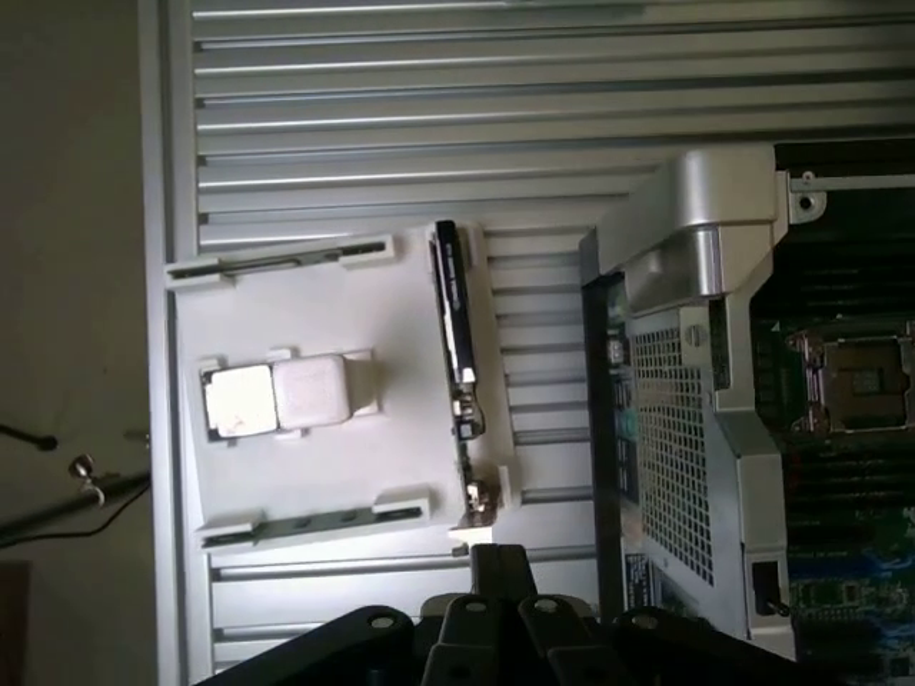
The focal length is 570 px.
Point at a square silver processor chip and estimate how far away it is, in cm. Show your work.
Pixel: (239, 399)
Endpoints: (207, 406), (275, 398)
Size in pixels = √((275 − 207)² + (406 − 398)²) = 68 px
True size ≈ 4.4 cm
Depth = focal length × true size / size in pixels = 570 × 4.4 / 68 = 36.9 cm
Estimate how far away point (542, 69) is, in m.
0.39
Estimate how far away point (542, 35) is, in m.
0.39
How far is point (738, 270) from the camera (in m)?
0.21
